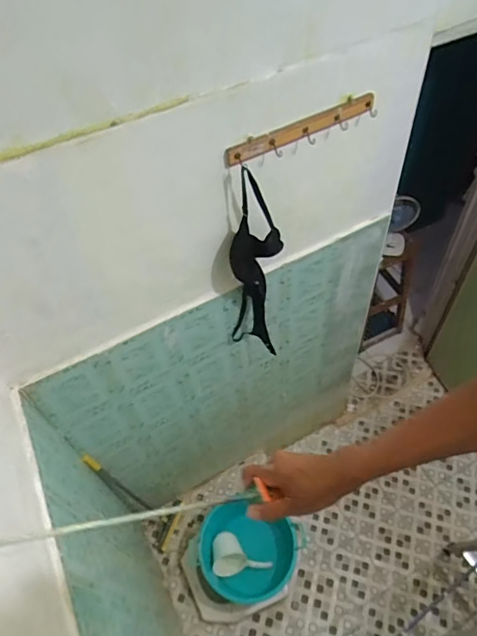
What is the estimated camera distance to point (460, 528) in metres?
2.296

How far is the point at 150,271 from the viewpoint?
1.150 meters

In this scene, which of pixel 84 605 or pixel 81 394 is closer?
pixel 84 605

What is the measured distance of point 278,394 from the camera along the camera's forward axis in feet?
6.433

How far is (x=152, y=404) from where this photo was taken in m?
1.552

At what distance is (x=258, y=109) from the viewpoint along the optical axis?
109.6 cm

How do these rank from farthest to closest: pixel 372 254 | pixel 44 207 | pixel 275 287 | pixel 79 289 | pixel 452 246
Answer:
pixel 452 246 → pixel 372 254 → pixel 275 287 → pixel 79 289 → pixel 44 207

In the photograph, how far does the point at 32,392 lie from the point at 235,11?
3.335 feet

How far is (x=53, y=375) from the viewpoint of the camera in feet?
4.002

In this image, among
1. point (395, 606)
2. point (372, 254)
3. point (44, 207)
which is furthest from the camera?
point (395, 606)

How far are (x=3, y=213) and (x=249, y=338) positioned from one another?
0.883m

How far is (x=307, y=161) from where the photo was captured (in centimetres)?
118.6

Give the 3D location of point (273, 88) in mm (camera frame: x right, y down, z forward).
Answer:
(79, -517, 1032)

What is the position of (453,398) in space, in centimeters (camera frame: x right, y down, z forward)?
(21.7, 8.1, 46.2)

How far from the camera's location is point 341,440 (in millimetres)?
2537

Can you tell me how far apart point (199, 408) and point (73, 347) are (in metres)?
0.670

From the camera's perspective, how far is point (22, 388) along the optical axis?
1.207m

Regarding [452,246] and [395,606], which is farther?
[452,246]

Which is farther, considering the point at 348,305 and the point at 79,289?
the point at 348,305

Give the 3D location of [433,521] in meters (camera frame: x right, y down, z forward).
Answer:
(0.989, 1.034, 2.325)

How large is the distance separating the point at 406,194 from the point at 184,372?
1.361 meters

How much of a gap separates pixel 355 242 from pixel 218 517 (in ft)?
4.330

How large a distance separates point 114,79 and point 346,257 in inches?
34.44
